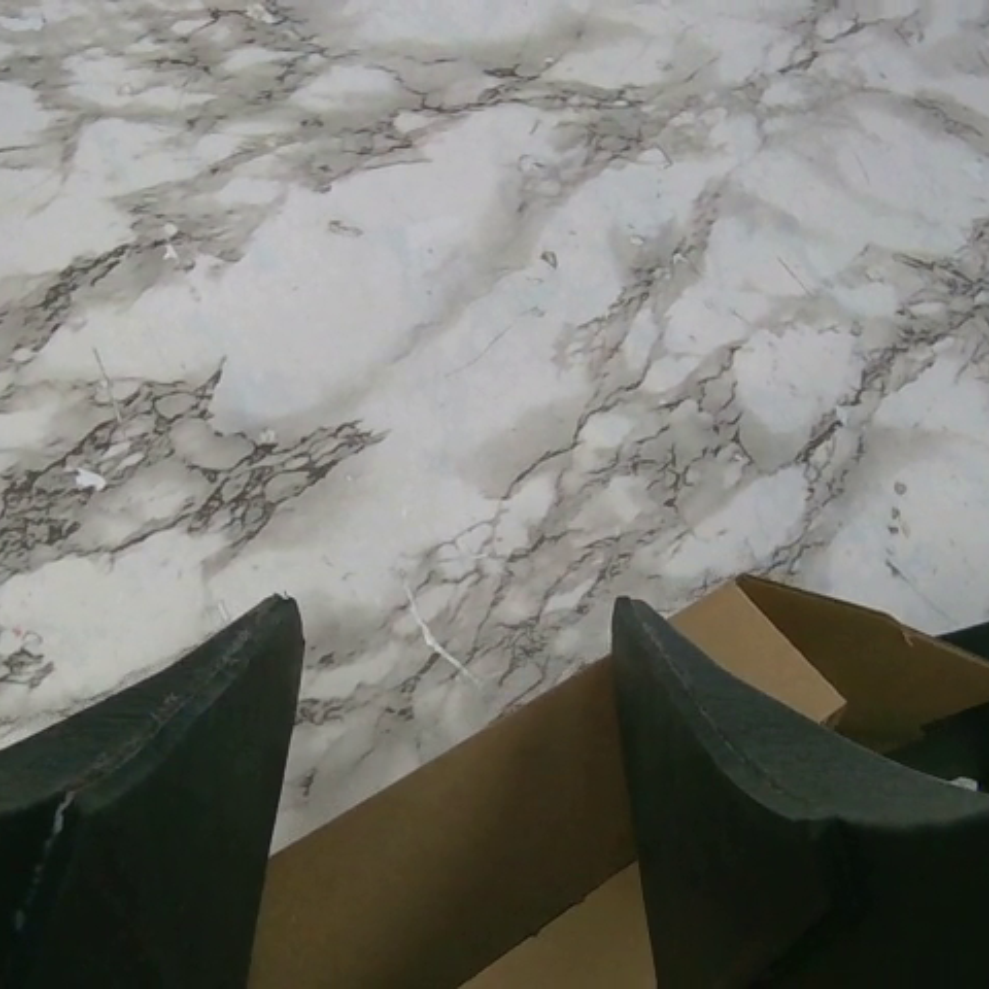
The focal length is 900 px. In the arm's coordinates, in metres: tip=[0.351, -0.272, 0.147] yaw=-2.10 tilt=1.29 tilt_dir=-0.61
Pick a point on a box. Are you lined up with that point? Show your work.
Box: at (466, 884)
Where the gripper would land if it went straight down: (348, 737)
Offset right in the picture ≈ 0.005 m
Offset up in the picture ≈ -0.041 m
Picture right, in the arm's axes = (cos(yaw), sin(yaw)) = (cos(-2.10), sin(-2.10)) = (-0.505, -0.863)
Picture up, in the arm's axes = (-sin(yaw), cos(yaw)) = (0.863, -0.505)
Move = offset right * picture right + offset up * picture up = 0.005 * (-0.505, -0.863) + (-0.041) * (0.863, -0.505) = (-0.038, 0.016) m
Goal = tip + move = (0.351, -0.272) + (-0.038, 0.016) = (0.313, -0.256) m
Length of the move = sqrt((-0.038)^2 + 0.016^2) = 0.041 m
Lined up (within 0.02 m)? 0.041 >= 0.02, so no
